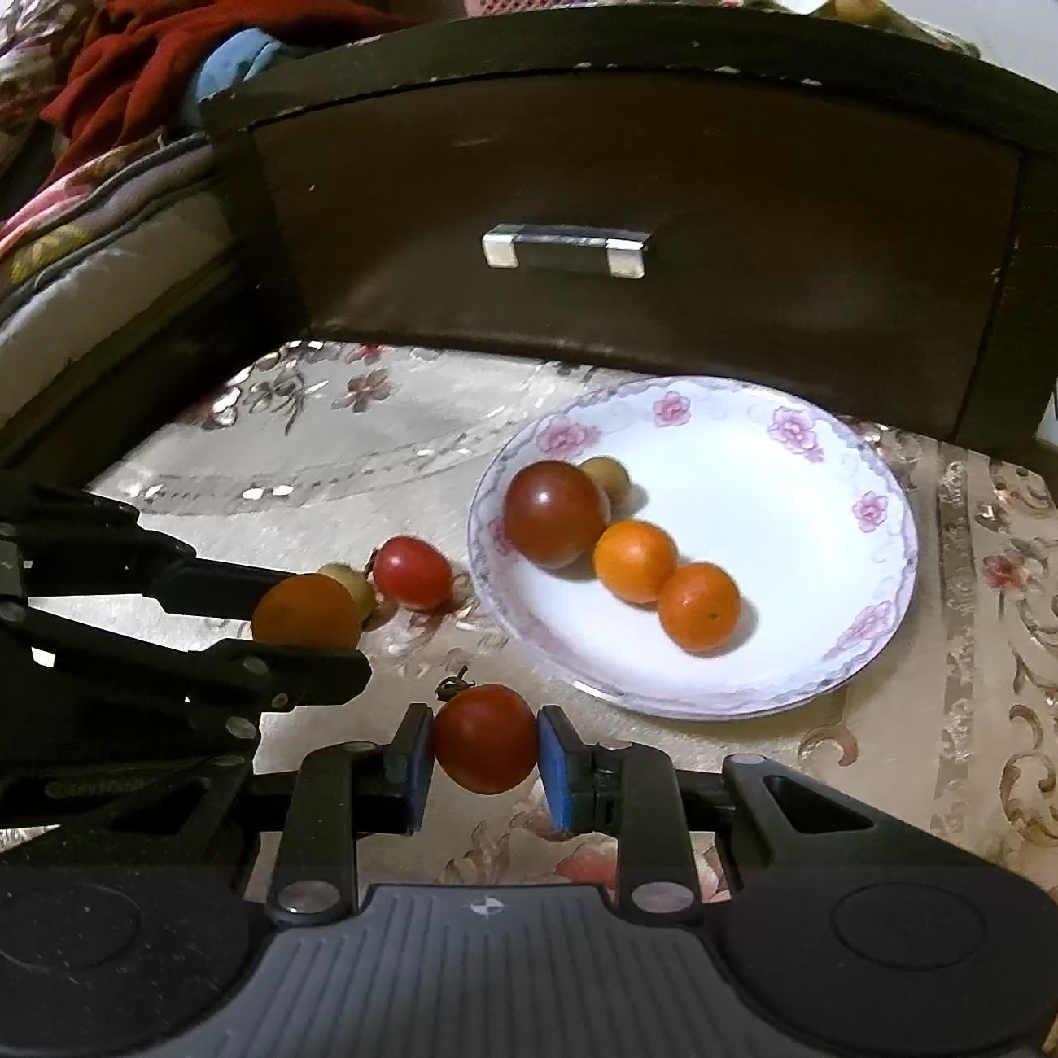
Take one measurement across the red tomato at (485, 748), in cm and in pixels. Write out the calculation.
Actual size ~ 2.6 cm
Edges: (484, 794), (488, 684)
Size in pixels = sqrt((488 - 484)**2 + (794 - 684)**2) = 110 px
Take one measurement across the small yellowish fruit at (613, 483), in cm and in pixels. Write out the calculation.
Actual size ~ 2.3 cm
Edges: (594, 457), (625, 500)
Size in pixels = sqrt((625 - 594)**2 + (500 - 457)**2) = 53 px
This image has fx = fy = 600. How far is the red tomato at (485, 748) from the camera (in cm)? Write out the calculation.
Depth = focal length * actual size / size in pixels = 600 * 2.6 / 110 = 14.2 cm
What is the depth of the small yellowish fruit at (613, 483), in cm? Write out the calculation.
Depth = focal length * actual size / size in pixels = 600 * 2.3 / 53 = 26.0 cm
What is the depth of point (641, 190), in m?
0.250
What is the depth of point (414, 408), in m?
0.357
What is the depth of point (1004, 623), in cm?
18.9
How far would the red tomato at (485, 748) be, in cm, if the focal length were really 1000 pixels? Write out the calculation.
Depth = focal length * actual size / size in pixels = 1000 * 2.6 / 110 = 23.6 cm
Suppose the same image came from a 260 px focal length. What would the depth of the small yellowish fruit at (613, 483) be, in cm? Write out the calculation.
Depth = focal length * actual size / size in pixels = 260 * 2.3 / 53 = 11.3 cm
